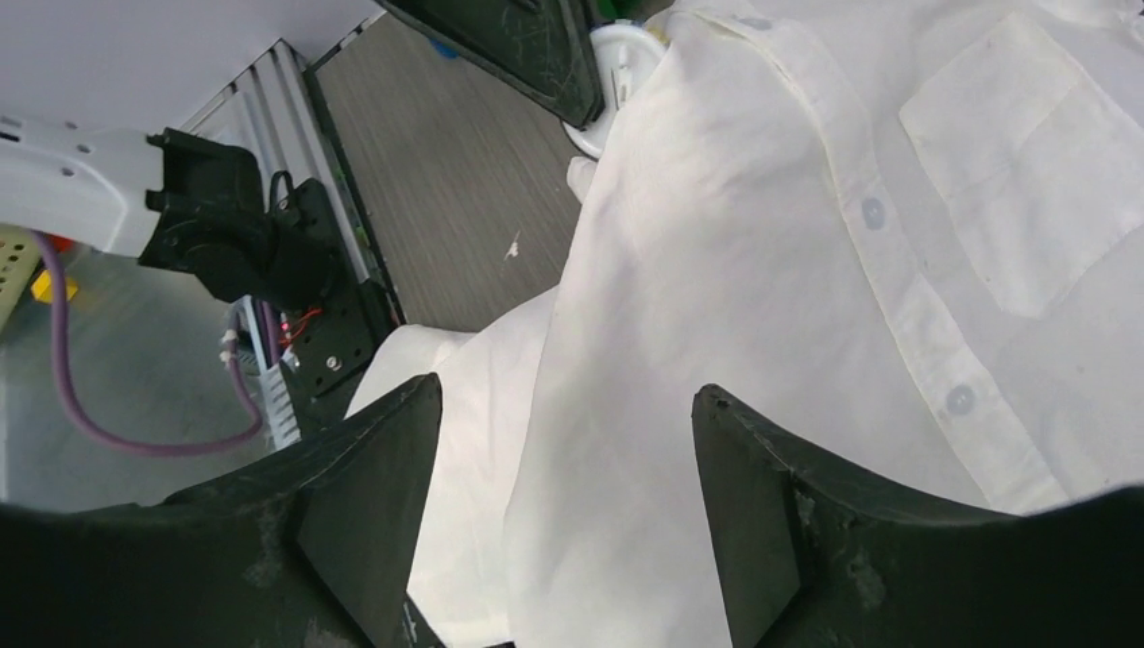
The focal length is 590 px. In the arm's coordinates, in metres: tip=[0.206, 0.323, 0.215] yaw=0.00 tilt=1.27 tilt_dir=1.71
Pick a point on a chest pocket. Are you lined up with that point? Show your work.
Chest pocket: at (1027, 141)
Where the gripper would land if lowered straight down: (709, 474)
Error right in the picture ≈ 0.178 m
Error up in the picture ≈ 0.158 m
Picture right, in the arm's axes = (cos(yaw), sin(yaw)) = (cos(0.00), sin(0.00)) = (1.000, 0.000)
Picture up, in the arm's axes = (-sin(yaw), cos(yaw)) = (0.000, 1.000)
Move = error right · picture right + error up · picture up = 0.178 · (1.000, 0.000) + 0.158 · (0.000, 1.000) = (0.178, 0.158) m
Target = tip + move = (0.206, 0.323) + (0.178, 0.158) = (0.384, 0.481) m
Length of the move = √(0.178² + 0.158²) = 0.238 m
Lined up (within 0.02 m)? 0.238 ≥ 0.02, so no
